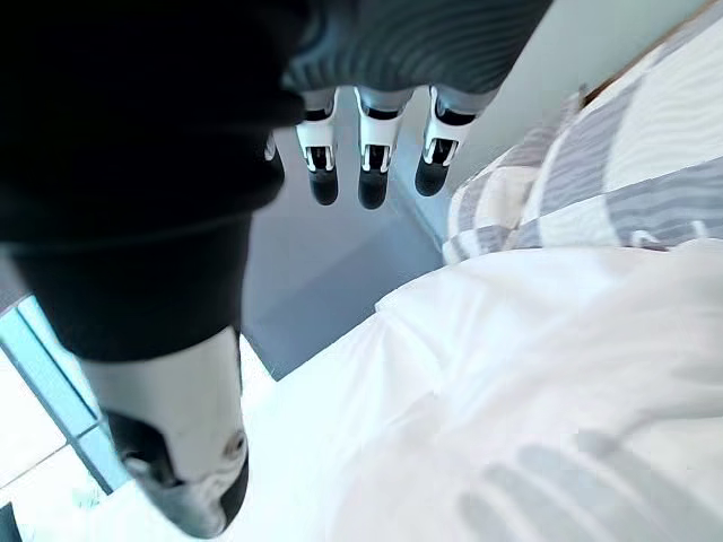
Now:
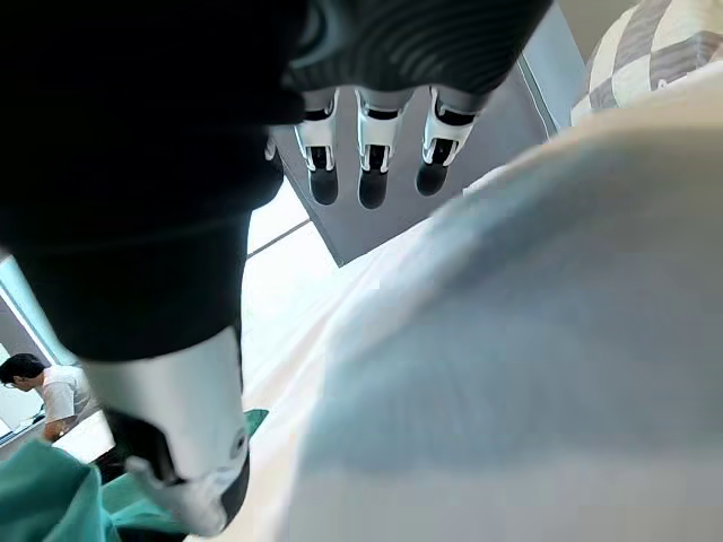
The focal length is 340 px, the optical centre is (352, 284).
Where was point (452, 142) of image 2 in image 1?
on the gripper
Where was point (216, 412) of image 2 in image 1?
on the gripper
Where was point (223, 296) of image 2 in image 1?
on the gripper
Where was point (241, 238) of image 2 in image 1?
on the gripper
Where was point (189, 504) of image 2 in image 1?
on the gripper
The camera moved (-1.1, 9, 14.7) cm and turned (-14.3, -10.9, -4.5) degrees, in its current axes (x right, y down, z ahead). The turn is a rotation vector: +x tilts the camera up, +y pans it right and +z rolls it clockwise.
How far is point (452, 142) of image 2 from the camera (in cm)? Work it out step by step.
Same point in image 1: it moves with the camera, so can't triangulate
Depth: about 14.7 cm
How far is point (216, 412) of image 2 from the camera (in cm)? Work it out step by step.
Same point in image 1: it moves with the camera, so can't triangulate
Depth: about 7.0 cm
